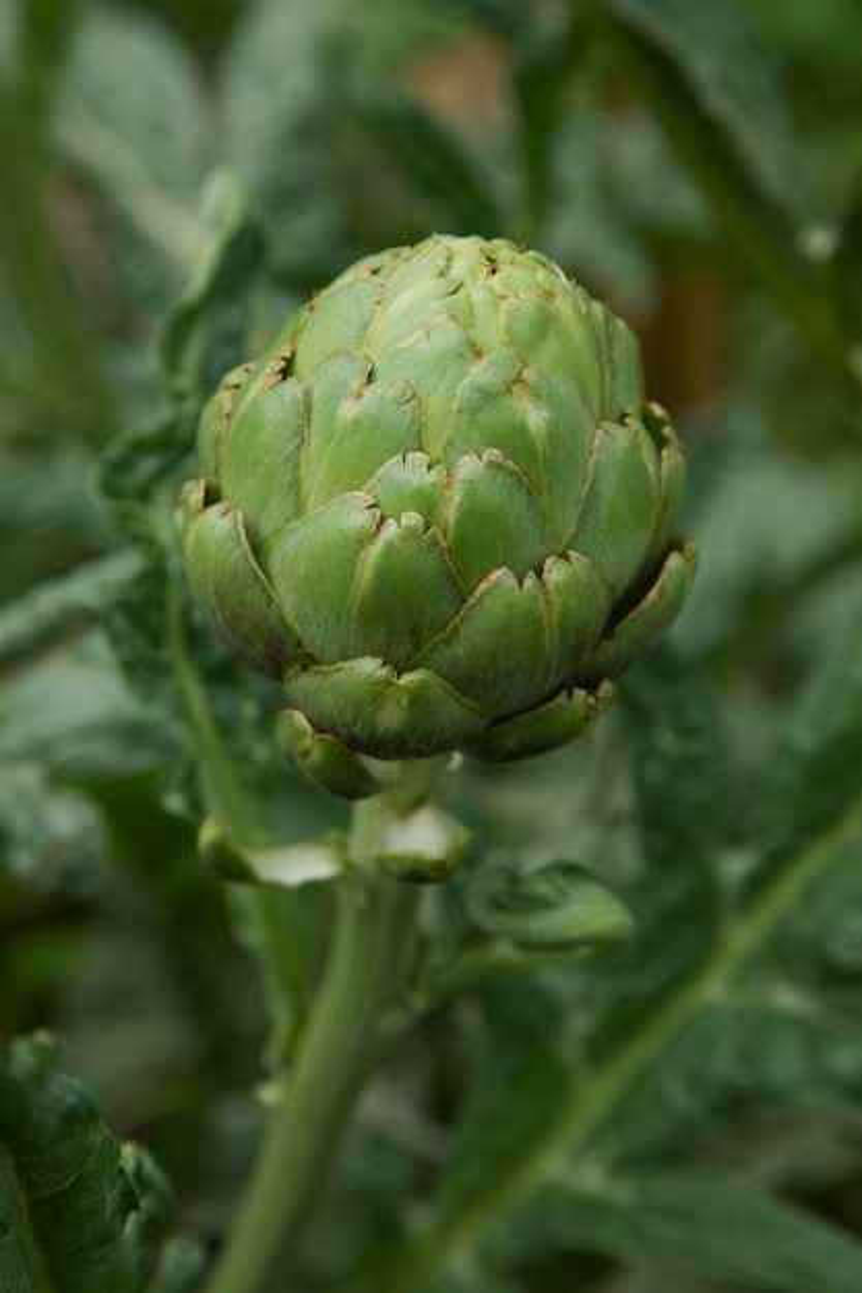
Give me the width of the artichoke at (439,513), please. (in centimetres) 9.1
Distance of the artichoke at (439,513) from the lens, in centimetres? 49.3
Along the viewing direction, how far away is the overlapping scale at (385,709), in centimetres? 50.9
